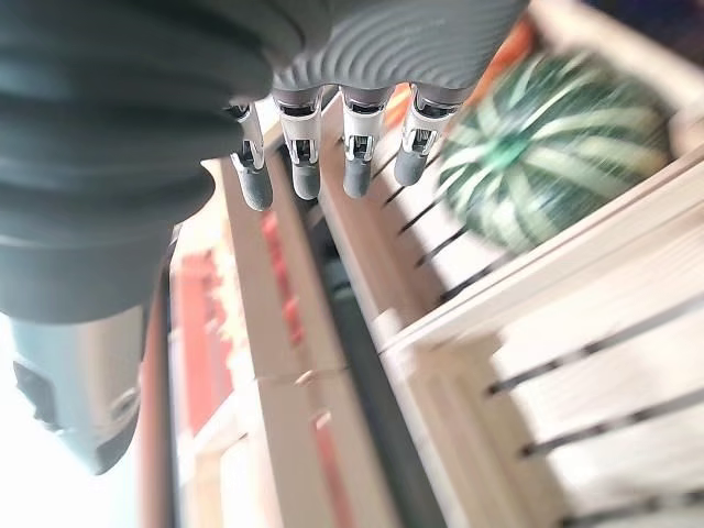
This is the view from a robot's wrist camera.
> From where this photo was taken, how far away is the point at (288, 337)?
Roughly 45 centimeters
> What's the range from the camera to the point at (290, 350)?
Roughly 44 centimeters
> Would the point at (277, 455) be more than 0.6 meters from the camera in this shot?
No
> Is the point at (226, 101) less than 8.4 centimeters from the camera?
Yes
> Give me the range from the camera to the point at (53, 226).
Roughly 5 centimeters
